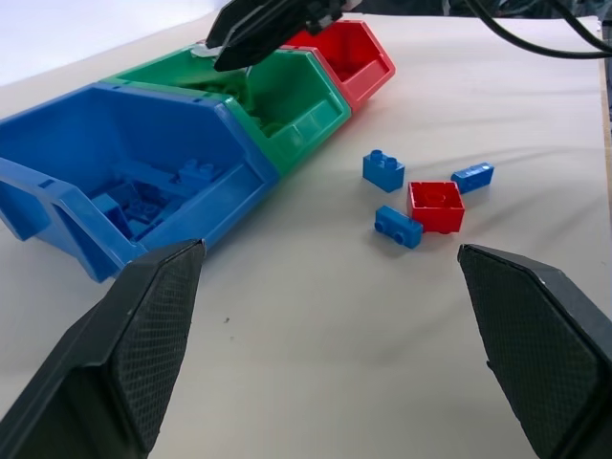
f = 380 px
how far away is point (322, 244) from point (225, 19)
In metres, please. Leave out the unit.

0.199

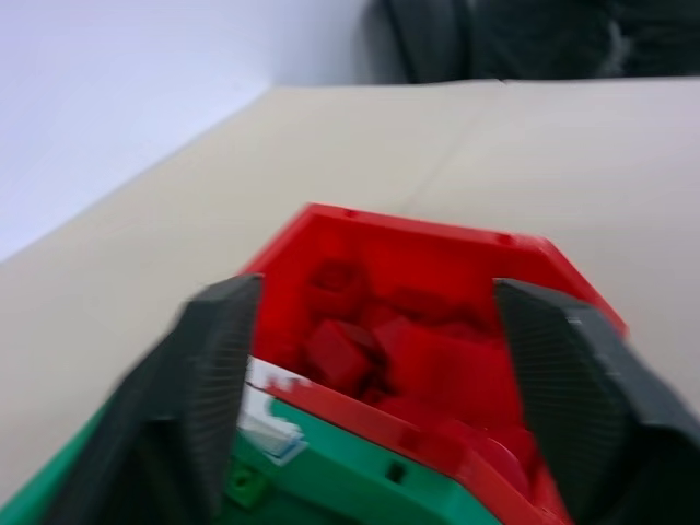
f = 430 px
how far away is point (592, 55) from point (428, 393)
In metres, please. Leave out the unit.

0.902

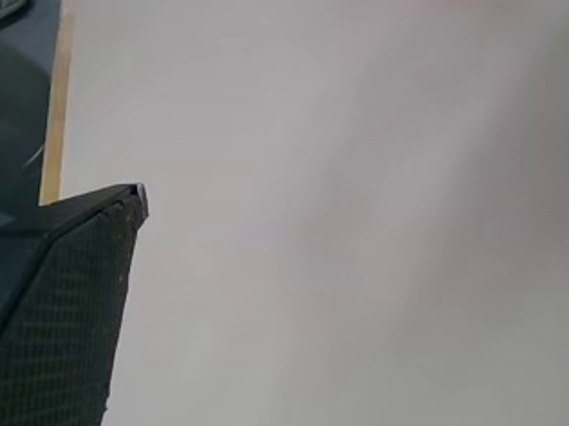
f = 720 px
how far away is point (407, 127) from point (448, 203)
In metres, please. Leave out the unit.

0.029

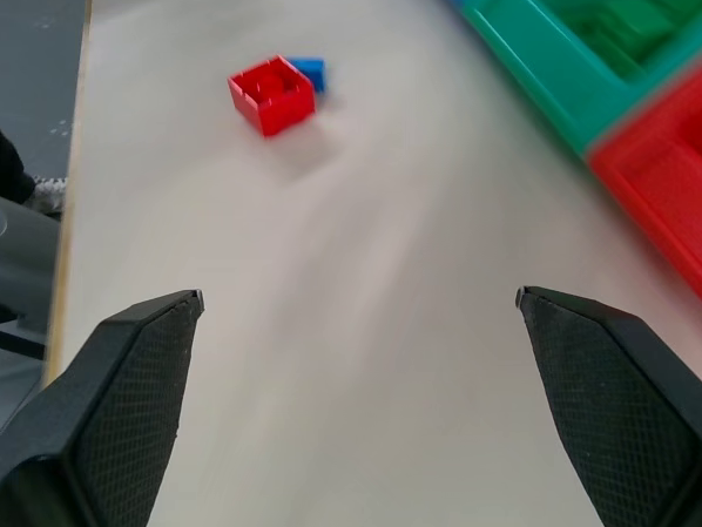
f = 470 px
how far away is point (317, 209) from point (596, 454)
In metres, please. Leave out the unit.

0.164

